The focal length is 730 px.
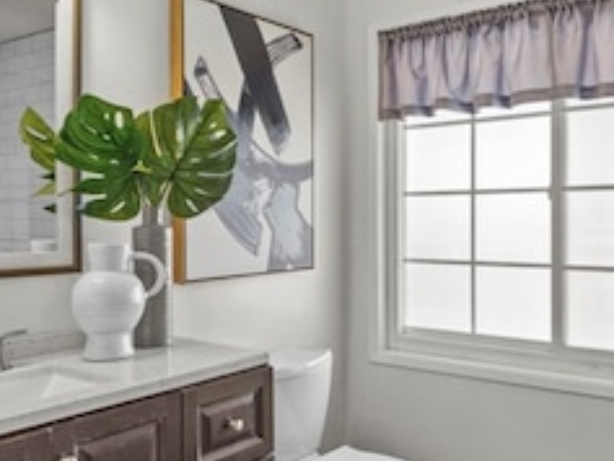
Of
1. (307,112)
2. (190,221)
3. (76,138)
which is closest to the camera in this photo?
(76,138)

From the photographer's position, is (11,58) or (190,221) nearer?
(11,58)

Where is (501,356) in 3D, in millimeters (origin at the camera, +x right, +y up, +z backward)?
(737, -471, -2705)

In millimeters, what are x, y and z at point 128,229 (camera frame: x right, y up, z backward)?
(-526, 6, -2285)

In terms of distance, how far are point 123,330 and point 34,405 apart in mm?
430

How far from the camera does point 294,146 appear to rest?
2.82 metres

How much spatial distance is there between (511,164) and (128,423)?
169 centimetres

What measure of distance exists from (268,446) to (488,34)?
1641 millimetres

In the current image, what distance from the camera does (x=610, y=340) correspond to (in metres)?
2.44

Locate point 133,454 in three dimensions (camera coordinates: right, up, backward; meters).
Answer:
(-0.37, -0.49, -1.68)

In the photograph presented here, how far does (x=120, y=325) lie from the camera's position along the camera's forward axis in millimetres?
1951

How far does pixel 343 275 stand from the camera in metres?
3.10

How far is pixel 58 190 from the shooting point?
207 cm

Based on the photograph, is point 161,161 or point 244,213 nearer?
point 161,161

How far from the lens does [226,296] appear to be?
8.50 ft

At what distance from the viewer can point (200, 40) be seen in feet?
8.08

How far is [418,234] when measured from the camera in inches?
118

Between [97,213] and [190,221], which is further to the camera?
[190,221]

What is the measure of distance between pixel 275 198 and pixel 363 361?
82cm

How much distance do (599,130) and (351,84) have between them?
1079 millimetres

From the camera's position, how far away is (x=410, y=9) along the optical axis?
2902 millimetres

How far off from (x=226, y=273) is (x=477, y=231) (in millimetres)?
981

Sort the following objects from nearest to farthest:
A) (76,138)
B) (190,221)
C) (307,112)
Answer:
(76,138) → (190,221) → (307,112)
